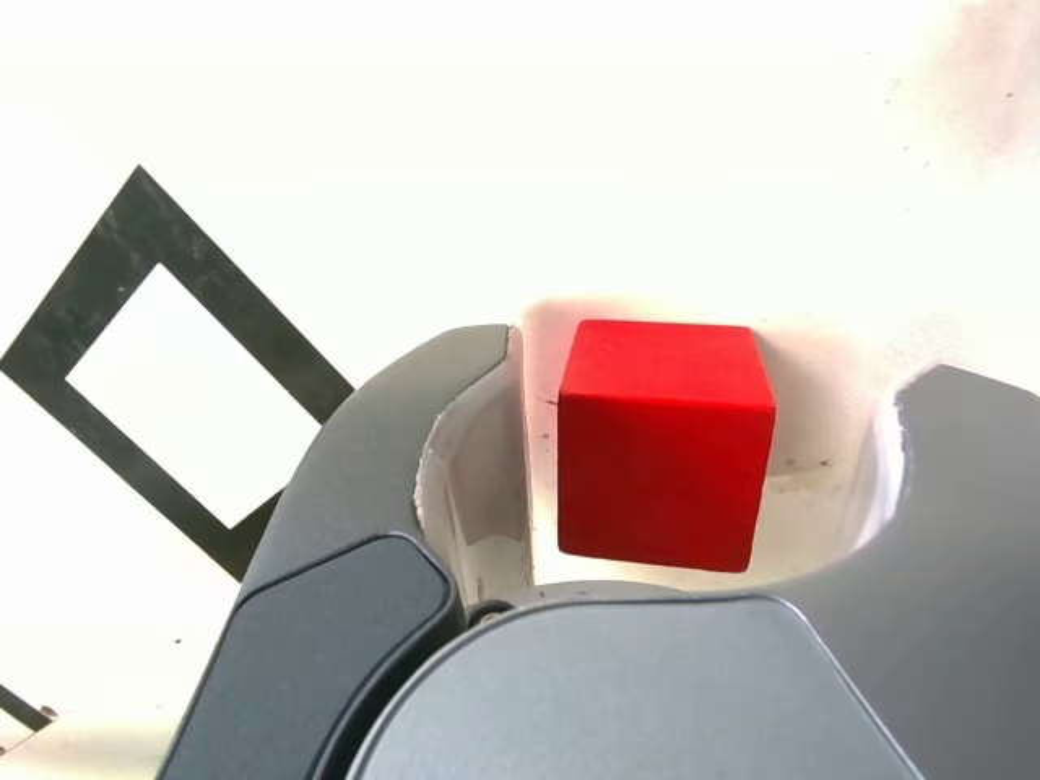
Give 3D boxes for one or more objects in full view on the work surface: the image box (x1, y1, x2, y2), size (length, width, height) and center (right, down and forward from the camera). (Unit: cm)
red cube: [557, 320, 775, 572]; [3.9, 3.8, 4.3]; [3.1, 0.8, 14.1] cm

